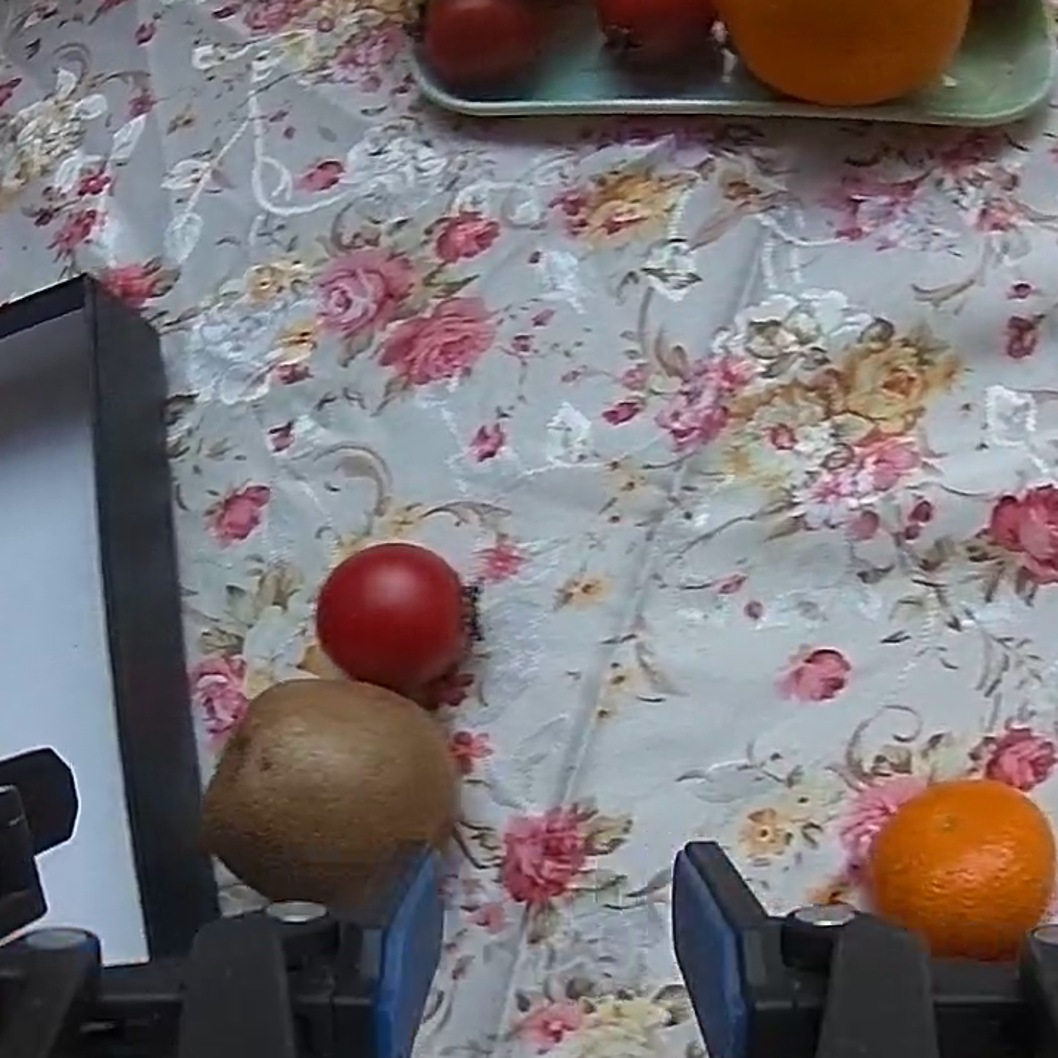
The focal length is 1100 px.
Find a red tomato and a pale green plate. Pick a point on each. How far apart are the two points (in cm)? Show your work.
Red tomato: at (391, 613), depth ≈ 24.0 cm
Pale green plate: at (1004, 74), depth ≈ 26.4 cm
Difference in the image plane ≈ 21.9 cm
Depth difference = 26.4 - 24.0 = 2.4 cm
Straight-line distance = √(difference in the image plane² + depth difference²) = √(21.9² + 2.4²) = 22.0 cm
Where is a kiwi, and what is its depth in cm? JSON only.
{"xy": [328, 790], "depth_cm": 22.0}
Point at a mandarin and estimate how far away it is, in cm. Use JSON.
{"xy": [962, 866], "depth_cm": 19.9}
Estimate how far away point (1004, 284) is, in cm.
24.9
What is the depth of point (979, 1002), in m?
0.085
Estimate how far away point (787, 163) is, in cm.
27.2
